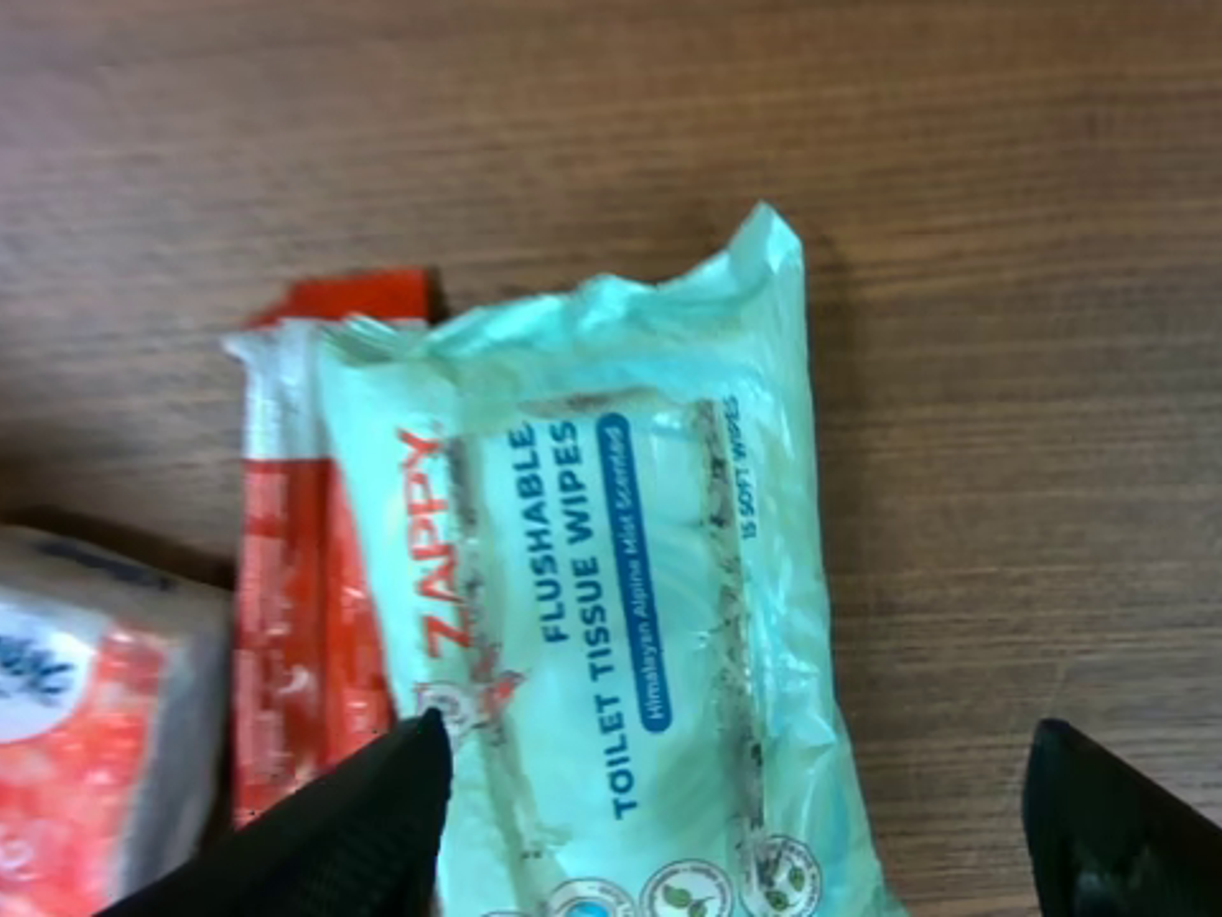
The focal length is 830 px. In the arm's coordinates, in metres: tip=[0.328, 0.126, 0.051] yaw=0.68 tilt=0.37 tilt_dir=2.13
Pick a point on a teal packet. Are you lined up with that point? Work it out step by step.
Teal packet: at (576, 454)
Spot straight below the gripper: (725, 669)
Gap right in the picture ~ -0.022 m
Gap up in the picture ~ 0.033 m
Picture right, in the arm's axes = (cos(yaw), sin(yaw)) = (cos(0.68), sin(0.68)) = (0.778, 0.629)
Picture up, in the arm's axes = (-sin(yaw), cos(yaw)) = (-0.629, 0.778)
Move = gap right * picture right + gap up * picture up = -0.022 * (0.778, 0.629) + 0.033 * (-0.629, 0.778) = (-0.038, 0.012) m
Goal = tip + move = (0.328, 0.126) + (-0.038, 0.012) = (0.290, 0.138) m
Length of the move = sqrt((-0.038)**2 + 0.012**2) = 0.040 m
Lined up (within 0.02 m)? 0.040 >= 0.02, so no
